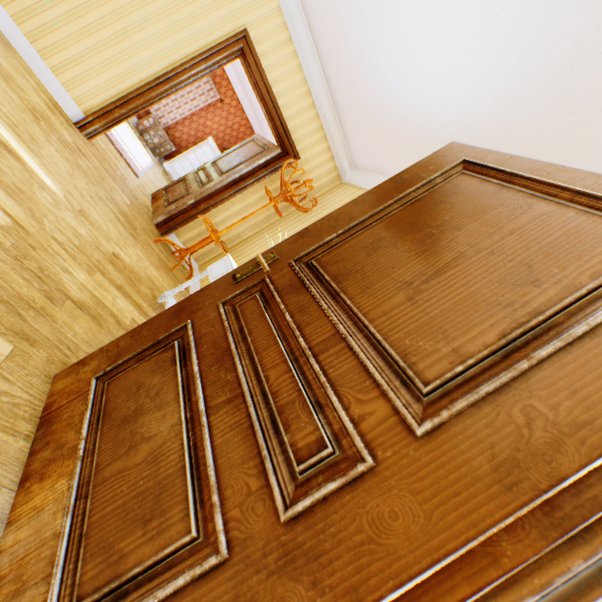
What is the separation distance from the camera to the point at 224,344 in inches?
44.6

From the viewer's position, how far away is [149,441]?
953 millimetres

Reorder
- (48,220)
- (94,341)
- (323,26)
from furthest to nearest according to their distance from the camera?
(323,26) → (48,220) → (94,341)

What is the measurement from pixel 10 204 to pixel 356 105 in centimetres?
380

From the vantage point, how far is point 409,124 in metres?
3.20

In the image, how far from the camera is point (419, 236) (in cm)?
112

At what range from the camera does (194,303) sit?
140 centimetres

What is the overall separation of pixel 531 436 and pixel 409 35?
3272mm

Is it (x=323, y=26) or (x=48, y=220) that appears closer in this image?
(x=48, y=220)

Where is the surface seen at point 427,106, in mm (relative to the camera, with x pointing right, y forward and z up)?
(1195, 2844, 1835)

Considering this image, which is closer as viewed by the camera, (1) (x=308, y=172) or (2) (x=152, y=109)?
(1) (x=308, y=172)

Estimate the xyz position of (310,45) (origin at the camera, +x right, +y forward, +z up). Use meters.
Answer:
(0.13, 4.01, 3.40)

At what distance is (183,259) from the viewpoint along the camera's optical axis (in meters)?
4.14

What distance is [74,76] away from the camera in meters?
3.52

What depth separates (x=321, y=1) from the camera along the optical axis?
3418 mm

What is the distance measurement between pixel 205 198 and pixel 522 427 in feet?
15.7

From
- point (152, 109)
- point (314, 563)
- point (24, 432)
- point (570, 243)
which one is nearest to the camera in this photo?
point (314, 563)

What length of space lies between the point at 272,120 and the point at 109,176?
2330 millimetres

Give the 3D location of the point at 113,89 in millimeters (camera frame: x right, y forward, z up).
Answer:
(-2295, 3682, 2583)

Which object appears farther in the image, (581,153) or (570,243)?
(581,153)

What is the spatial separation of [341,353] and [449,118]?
2.79 metres

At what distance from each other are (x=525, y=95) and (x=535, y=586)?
2638 mm

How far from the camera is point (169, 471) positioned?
855 mm
